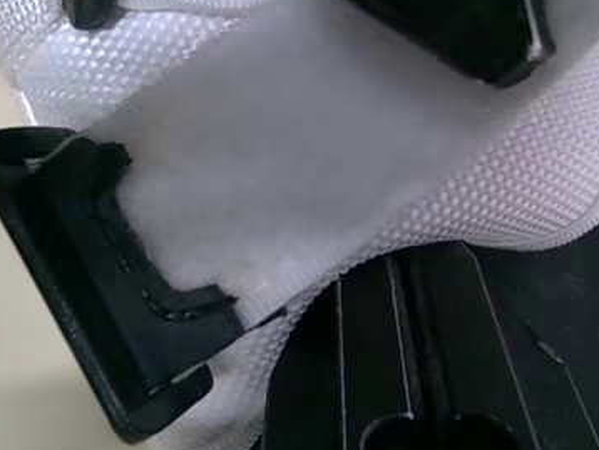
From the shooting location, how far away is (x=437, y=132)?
0.068 metres

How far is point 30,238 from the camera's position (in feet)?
0.226

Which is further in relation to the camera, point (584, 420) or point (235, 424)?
point (235, 424)

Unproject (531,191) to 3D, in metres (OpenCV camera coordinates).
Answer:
(0.030, -0.004, 0.082)

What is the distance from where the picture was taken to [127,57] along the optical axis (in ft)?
0.245

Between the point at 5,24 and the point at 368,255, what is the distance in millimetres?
54

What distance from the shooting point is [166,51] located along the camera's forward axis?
7.3 cm

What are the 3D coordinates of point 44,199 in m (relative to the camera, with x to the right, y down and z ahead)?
(-0.027, -0.003, 0.070)

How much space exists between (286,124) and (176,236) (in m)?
0.018

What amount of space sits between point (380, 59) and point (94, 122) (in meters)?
0.034

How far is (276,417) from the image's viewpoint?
6.6 cm

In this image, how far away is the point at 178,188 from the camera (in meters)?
0.074

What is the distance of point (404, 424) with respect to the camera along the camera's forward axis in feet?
0.199

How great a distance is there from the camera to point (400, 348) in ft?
0.217

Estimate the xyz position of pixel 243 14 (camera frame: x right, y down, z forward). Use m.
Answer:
(-0.006, -0.023, 0.070)

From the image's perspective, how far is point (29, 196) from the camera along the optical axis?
6.9cm

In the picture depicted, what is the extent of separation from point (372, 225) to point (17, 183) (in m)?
0.038
